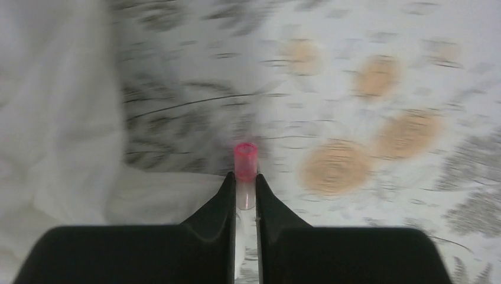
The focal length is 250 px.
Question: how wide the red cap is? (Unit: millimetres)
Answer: 13

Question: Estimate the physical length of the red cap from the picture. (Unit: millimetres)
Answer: 23

